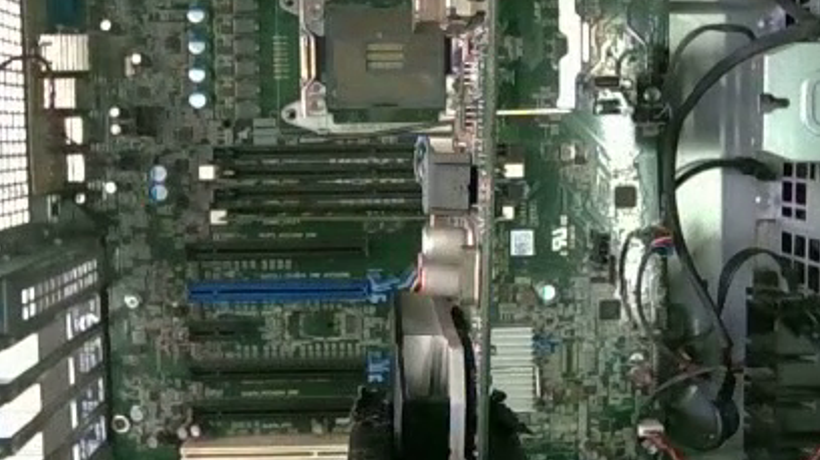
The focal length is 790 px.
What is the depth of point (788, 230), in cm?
40.5
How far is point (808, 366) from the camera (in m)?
0.335
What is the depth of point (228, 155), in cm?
38.9
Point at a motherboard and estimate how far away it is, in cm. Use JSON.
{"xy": [262, 95], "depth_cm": 39.4}
